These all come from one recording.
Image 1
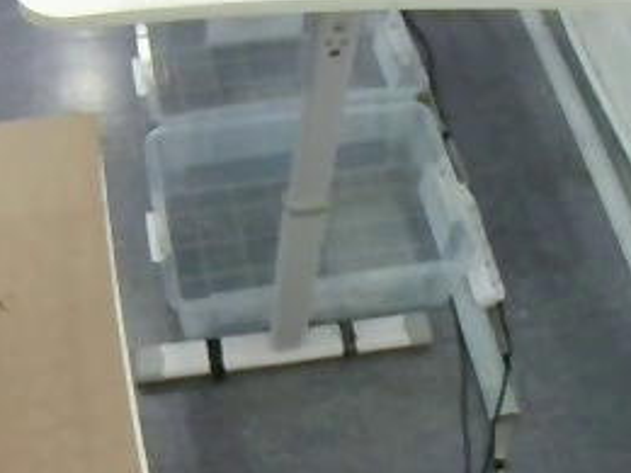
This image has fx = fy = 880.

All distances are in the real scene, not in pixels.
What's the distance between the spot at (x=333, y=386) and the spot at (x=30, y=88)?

~2.9 ft

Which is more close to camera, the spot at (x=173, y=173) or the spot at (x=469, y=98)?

Going with the spot at (x=173, y=173).

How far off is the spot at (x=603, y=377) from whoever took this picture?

Roughly 4.9 ft.

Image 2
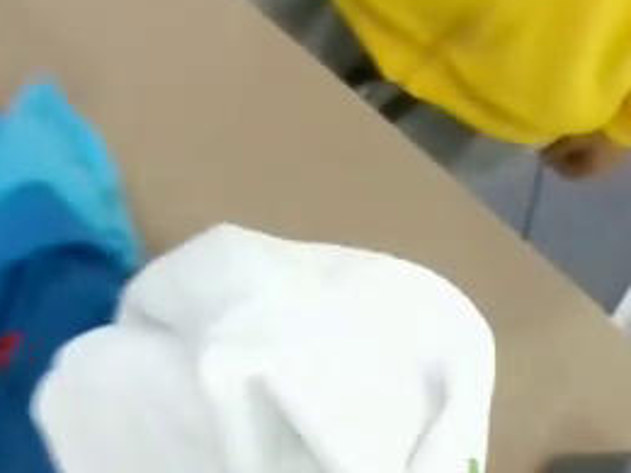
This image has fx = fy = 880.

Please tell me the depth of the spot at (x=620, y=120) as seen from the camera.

I'd estimate 2.6 ft.

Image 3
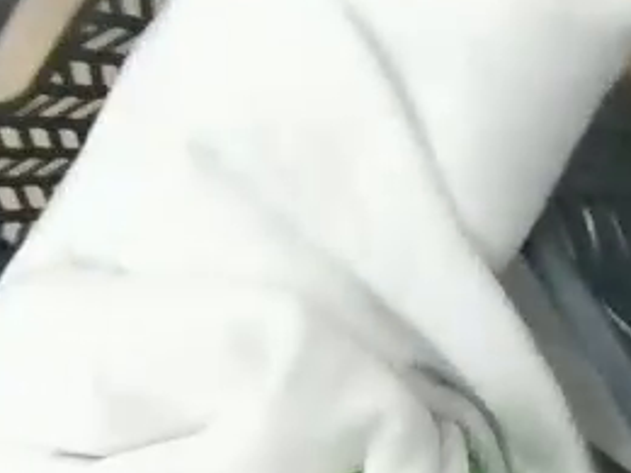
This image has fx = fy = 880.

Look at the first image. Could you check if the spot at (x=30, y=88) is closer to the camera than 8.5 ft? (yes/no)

yes

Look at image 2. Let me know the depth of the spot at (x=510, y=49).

2.3 ft from the camera.

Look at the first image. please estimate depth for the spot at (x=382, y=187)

About 5.6 ft from the camera.

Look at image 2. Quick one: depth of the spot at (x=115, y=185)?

I'd estimate 1.9 ft.

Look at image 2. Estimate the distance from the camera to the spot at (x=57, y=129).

Looks like 1.9 ft.

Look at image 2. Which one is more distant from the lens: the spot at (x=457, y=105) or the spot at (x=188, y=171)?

The spot at (x=457, y=105) is farther.

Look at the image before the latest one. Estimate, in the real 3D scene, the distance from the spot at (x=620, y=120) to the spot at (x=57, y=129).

Somewhere around 1.7 ft.

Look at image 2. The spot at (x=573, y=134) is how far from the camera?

The camera is 2.7 ft from the spot at (x=573, y=134).

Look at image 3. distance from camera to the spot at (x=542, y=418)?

It's roughly 0.4 ft from the lens.

